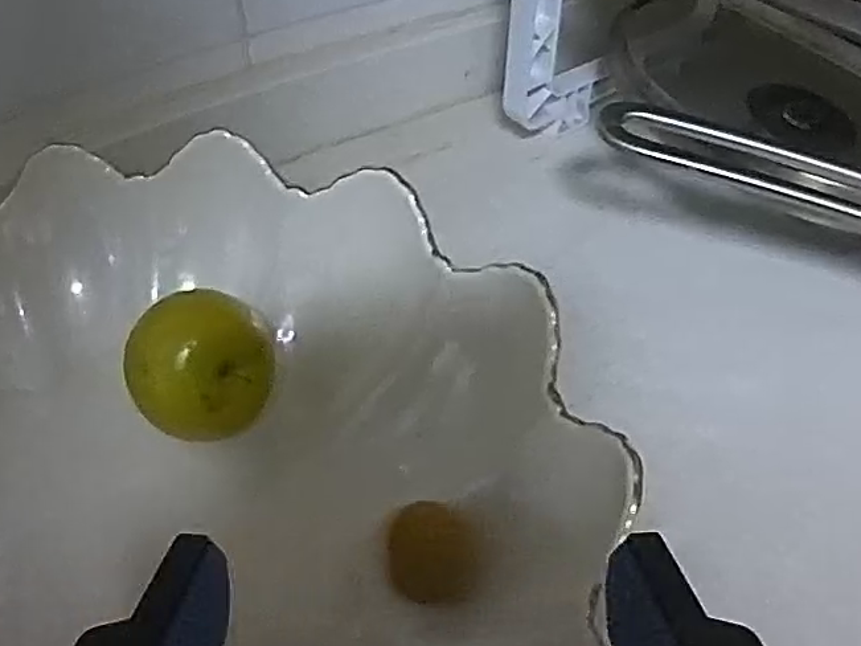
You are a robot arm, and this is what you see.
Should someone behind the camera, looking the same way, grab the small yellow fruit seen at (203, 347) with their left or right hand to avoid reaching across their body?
left
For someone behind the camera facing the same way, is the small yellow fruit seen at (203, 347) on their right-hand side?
no
